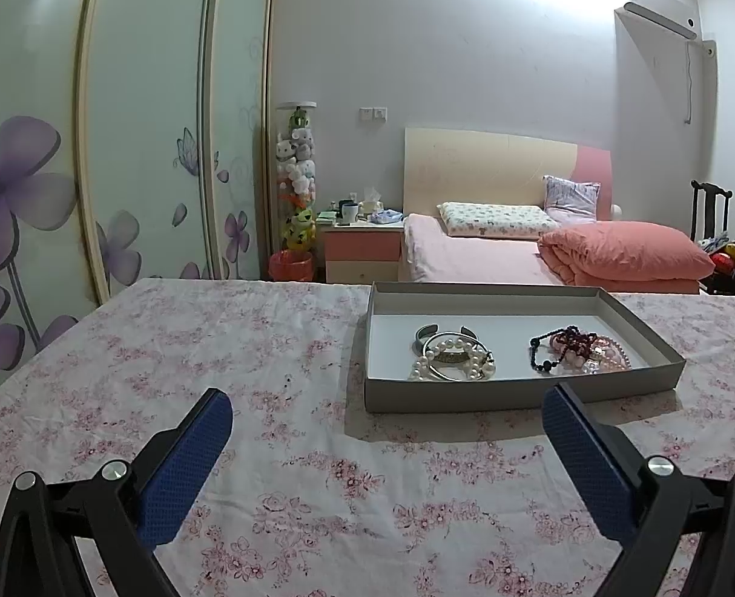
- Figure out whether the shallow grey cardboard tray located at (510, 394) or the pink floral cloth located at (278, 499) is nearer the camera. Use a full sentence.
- Between the pink floral cloth located at (278, 499) and the shallow grey cardboard tray located at (510, 394), the lens is nearest to the pink floral cloth.
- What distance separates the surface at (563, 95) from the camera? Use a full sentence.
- The surface at (563, 95) has a depth from the camera of 201 centimetres.
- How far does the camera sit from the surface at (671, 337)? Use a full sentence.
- The surface at (671, 337) has a depth from the camera of 38 centimetres.
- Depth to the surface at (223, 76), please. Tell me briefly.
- The surface at (223, 76) is at a depth of 146 centimetres.
